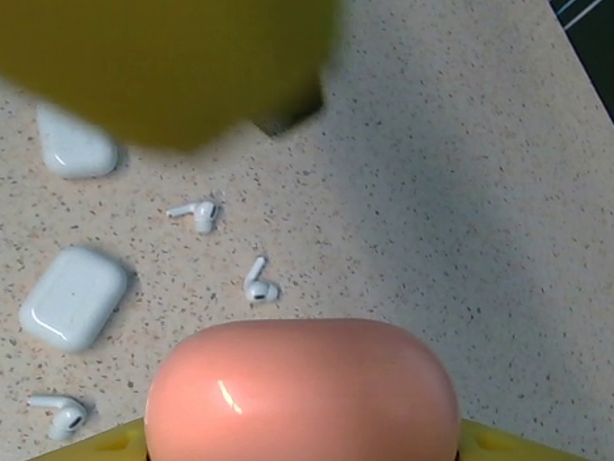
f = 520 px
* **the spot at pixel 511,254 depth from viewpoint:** 43.0 cm.
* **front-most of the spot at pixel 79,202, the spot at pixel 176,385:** The spot at pixel 176,385.
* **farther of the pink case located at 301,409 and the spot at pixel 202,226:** The spot at pixel 202,226.
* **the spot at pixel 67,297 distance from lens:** 28.6 cm.
